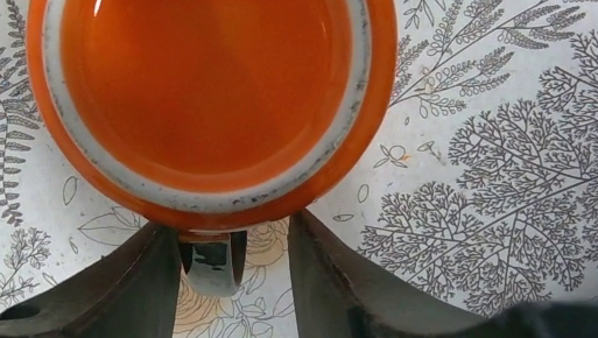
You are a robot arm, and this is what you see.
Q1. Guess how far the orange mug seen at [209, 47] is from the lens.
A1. Approximately 111 mm.

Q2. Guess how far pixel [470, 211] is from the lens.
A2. Approximately 202 mm.

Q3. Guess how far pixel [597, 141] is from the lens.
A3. Approximately 198 mm.

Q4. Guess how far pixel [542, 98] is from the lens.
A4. Approximately 194 mm.

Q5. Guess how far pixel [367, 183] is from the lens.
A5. Approximately 198 mm.

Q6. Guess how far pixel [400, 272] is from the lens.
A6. Approximately 206 mm.

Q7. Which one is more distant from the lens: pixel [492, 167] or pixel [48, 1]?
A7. Pixel [492, 167].

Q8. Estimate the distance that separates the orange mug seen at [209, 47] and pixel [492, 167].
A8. Approximately 129 mm.

